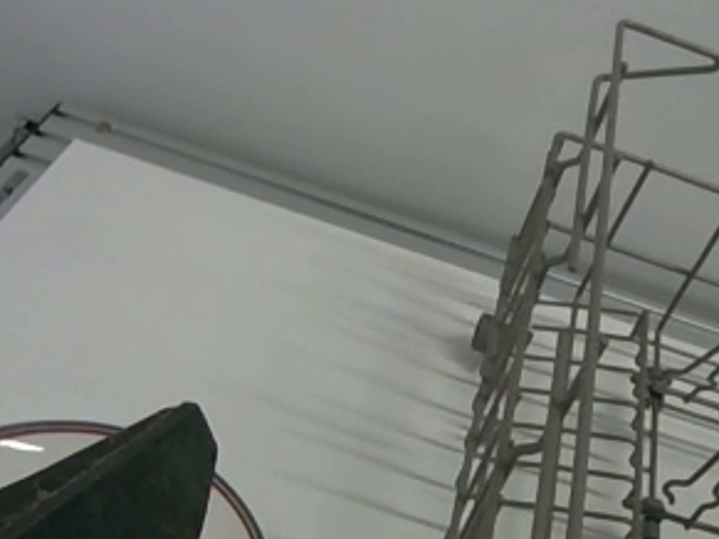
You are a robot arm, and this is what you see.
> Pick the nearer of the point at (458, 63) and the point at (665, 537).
point at (665, 537)
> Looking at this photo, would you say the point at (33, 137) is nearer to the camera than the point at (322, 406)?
no
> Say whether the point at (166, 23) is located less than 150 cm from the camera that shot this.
yes
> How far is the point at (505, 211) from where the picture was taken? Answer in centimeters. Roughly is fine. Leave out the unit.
72
